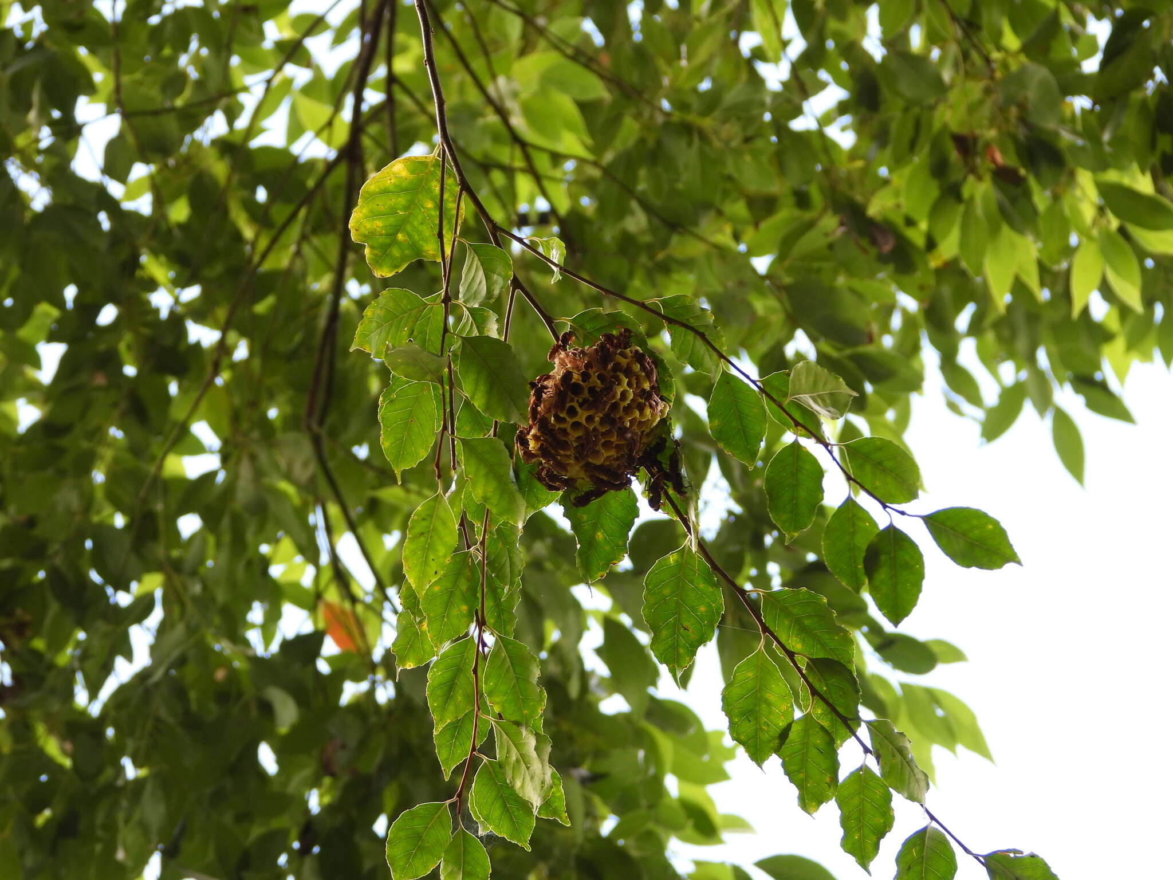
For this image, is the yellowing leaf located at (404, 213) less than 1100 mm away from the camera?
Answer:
yes
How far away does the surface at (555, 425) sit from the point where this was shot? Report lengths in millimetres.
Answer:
707 mm or so.
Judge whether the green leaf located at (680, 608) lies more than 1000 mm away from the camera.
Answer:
no
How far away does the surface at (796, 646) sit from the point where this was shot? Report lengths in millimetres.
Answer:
Somewhere near 748 mm.
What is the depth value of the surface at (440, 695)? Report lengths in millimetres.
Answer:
Somewhere near 739 mm.
